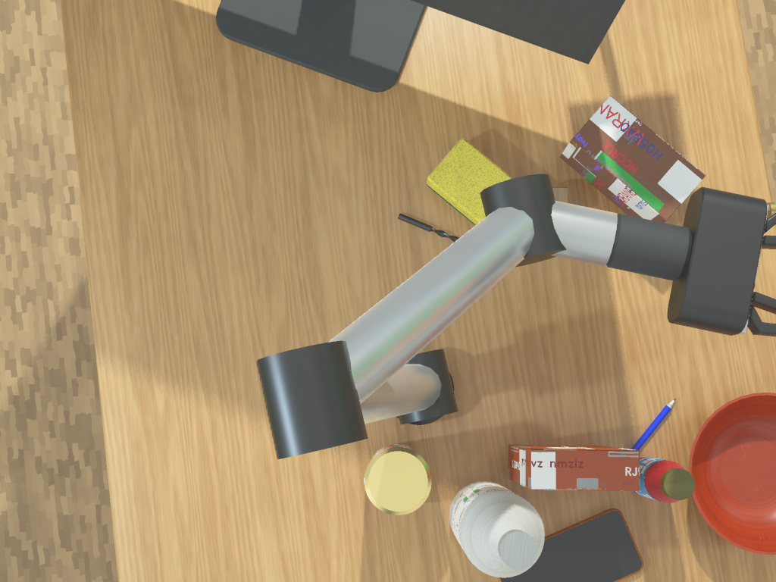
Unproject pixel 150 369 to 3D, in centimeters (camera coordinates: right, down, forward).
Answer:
(-26.1, 8.6, 118.1)

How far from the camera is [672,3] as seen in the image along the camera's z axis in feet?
4.039

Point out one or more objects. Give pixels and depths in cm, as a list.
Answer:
- box [574, 467]: 99.2 cm

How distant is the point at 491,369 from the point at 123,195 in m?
0.453

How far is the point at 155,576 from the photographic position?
115.5 cm

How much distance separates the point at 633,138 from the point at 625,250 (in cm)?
33.3

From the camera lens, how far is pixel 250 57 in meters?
1.222

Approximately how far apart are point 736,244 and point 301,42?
0.585m

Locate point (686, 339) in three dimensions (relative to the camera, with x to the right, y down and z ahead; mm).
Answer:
(330, 54, 1186)

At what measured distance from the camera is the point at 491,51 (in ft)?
4.016

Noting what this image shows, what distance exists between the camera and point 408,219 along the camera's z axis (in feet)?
3.918

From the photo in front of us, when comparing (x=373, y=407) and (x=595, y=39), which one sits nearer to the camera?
(x=373, y=407)

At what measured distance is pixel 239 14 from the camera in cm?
121.8

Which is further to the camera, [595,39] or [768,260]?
[768,260]

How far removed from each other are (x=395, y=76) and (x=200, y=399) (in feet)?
1.382

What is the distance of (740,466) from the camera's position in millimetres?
1166

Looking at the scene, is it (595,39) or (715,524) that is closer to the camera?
(595,39)

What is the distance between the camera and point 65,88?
7.110ft
